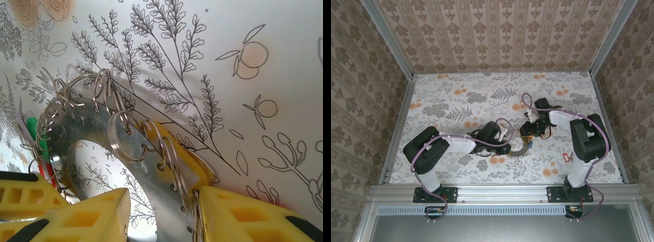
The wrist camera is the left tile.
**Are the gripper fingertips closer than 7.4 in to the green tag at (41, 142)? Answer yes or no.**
yes

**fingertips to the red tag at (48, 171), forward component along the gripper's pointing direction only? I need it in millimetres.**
80 mm

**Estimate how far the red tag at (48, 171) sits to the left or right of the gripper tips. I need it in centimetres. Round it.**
left 11 cm

